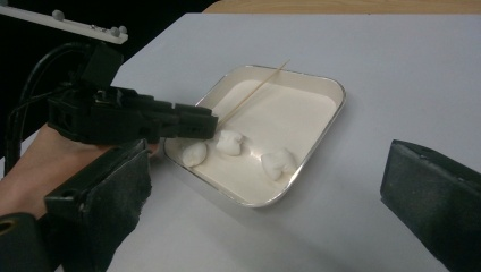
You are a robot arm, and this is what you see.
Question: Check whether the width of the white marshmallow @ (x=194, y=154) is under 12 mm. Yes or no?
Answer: No

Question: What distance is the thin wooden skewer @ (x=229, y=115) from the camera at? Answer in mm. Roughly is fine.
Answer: 283 mm

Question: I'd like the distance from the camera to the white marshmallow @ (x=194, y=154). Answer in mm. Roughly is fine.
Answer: 252 mm

